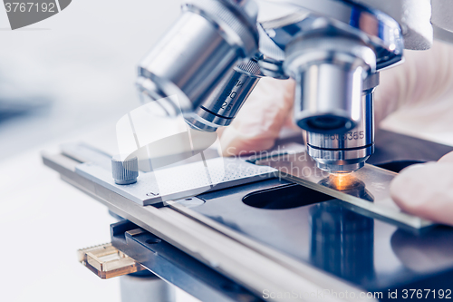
Find the true width of the silver objective lens seen at (349, 141). Answer in m. Return JSON.
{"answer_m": 0.023}
From this photo, how wide is the knurled adjustment knob seen at (124, 170) (m)? Return JSON.
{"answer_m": 0.011}
From end to end, how long is the silver objective lens seen at (349, 141) (m)? Return JSON.
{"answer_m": 0.037}
What is the true 3D distance from the knurled adjustment knob seen at (124, 170) to the silver objective lens seen at (349, 141) (m)? Return JSON.
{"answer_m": 0.086}
